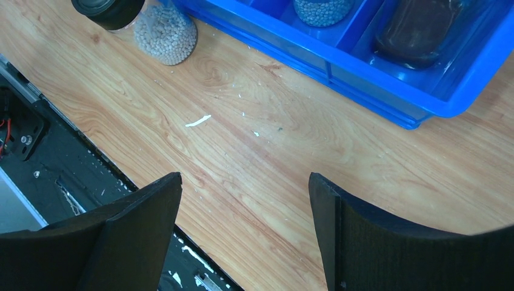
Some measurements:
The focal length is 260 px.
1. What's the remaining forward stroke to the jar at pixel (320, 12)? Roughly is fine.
156 millimeters
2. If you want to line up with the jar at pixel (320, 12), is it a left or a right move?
right
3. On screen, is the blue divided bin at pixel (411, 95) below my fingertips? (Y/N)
N
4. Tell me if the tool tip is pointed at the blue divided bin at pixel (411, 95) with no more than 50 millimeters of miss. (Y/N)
N
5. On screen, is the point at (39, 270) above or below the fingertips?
below
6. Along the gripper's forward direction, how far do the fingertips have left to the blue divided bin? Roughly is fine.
42 millimeters
